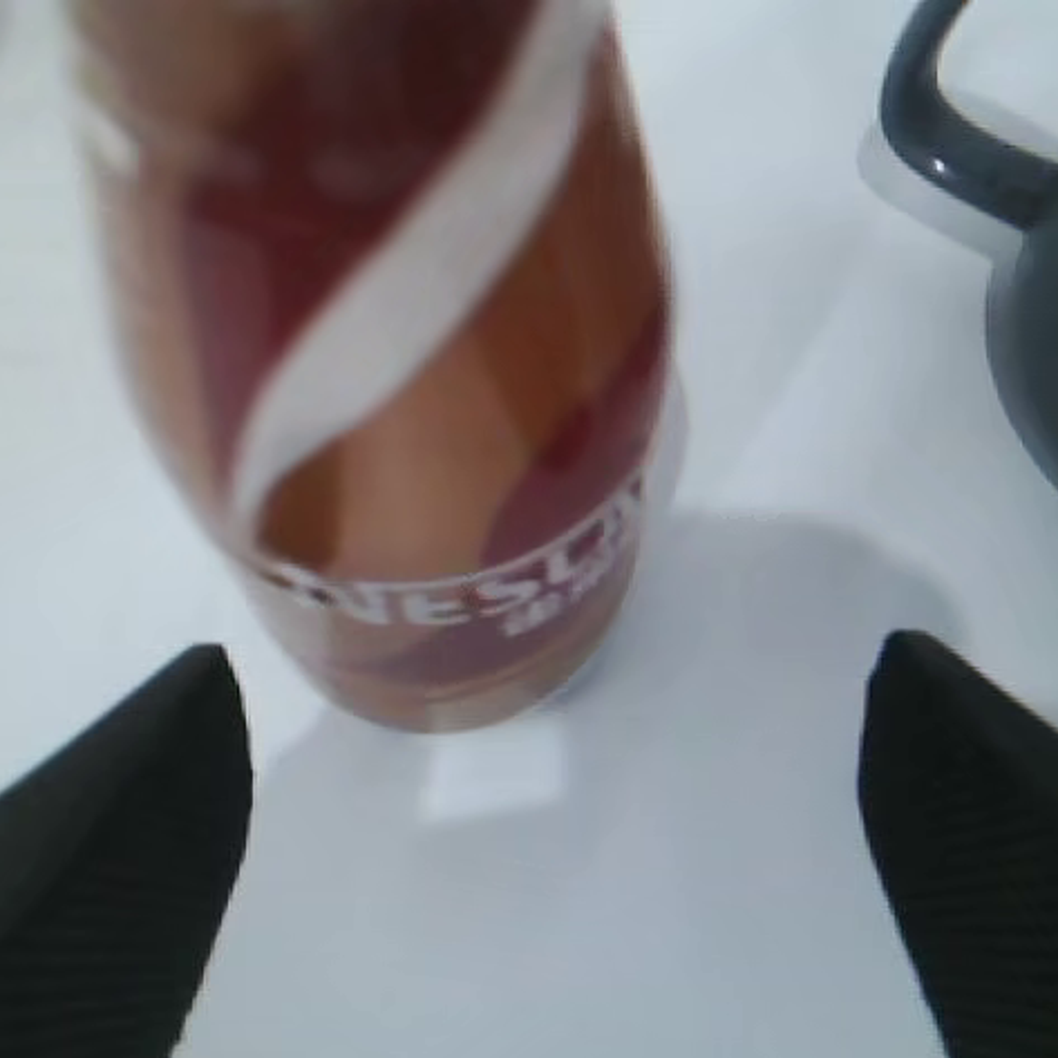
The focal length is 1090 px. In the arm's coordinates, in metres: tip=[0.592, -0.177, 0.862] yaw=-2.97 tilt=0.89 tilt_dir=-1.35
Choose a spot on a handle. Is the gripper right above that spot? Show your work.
Handle: at (942, 146)
Spot straight below the gripper: (578, 834)
Error right in the image: about 0.078 m
Error up in the image: about 0.137 m
Image right, in the arm's axes = (cos(yaw), sin(yaw)) = (cos(-2.97), sin(-2.97)) = (-0.985, -0.171)
Image up, in the arm's axes = (-sin(yaw), cos(yaw)) = (0.171, -0.985)
Move = error right * image right + error up * image up = 0.078 * (-0.985, -0.171) + 0.137 * (0.171, -0.985) = (-0.053, -0.148) m
Target = tip + move = (0.592, -0.177) + (-0.053, -0.148) = (0.539, -0.325) m
Distance to move = sqrt((-0.053)^2 + (-0.148)^2) = 0.157 m
Lined up (within 0.02 m)? 0.157 >= 0.02, so no
